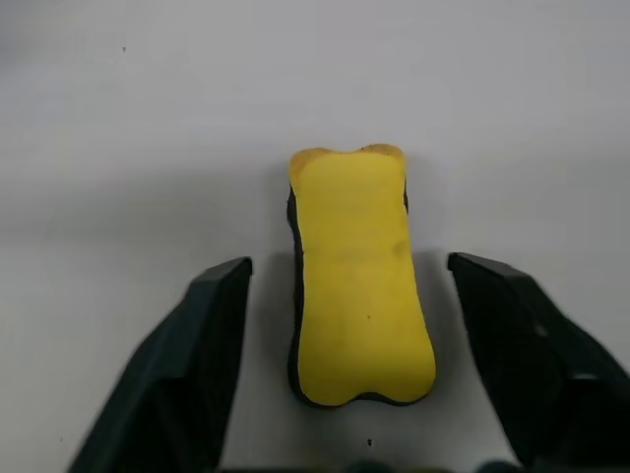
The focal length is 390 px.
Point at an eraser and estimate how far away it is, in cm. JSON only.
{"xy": [356, 276], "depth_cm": 9.9}
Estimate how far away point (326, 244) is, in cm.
10.3
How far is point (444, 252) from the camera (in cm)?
11.9
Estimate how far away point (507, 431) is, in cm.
7.8
